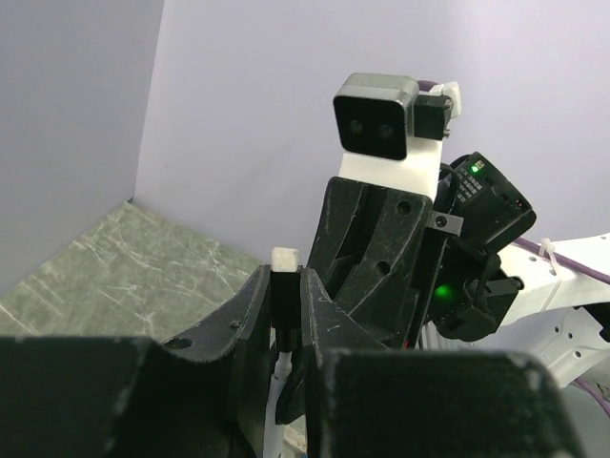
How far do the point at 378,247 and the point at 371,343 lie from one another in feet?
0.36

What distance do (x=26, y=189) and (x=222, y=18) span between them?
0.40 meters

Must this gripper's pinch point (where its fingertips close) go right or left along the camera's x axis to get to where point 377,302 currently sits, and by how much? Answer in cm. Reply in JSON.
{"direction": "right", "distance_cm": 4.1}

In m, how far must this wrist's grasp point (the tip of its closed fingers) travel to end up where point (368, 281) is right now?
0.05

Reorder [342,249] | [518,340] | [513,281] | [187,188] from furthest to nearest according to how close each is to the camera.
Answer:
1. [518,340]
2. [187,188]
3. [513,281]
4. [342,249]

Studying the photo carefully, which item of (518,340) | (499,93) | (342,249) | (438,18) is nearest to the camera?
(342,249)

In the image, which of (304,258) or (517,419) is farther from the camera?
(304,258)

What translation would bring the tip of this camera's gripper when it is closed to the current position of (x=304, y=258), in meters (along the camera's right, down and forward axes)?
(0.008, 0.042, 0.695)

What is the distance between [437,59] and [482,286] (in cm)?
45.0

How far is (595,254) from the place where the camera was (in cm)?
34.8

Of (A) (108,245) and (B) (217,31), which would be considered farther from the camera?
(A) (108,245)

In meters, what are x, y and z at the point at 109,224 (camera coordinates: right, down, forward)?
(-0.384, -0.013, 0.731)

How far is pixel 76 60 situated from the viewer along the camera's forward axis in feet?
1.63

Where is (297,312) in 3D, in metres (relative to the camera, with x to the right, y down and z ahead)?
(-0.002, 0.030, 0.140)

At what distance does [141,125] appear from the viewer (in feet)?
2.42

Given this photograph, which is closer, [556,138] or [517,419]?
[517,419]

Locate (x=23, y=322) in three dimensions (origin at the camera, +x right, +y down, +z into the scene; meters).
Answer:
(-0.396, 0.128, 0.521)

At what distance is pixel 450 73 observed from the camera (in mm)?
601

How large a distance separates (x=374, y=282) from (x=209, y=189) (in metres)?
0.67

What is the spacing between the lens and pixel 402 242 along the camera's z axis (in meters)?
0.18

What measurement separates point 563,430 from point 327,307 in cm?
7.2

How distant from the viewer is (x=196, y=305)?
65.9 centimetres

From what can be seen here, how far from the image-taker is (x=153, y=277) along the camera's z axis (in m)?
0.67

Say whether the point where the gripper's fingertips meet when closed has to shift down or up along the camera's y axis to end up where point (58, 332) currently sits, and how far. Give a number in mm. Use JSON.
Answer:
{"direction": "down", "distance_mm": 127}

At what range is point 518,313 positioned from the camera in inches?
12.63

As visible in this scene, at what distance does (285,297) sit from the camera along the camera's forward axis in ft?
0.45

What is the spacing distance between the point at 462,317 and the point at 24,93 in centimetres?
53.2
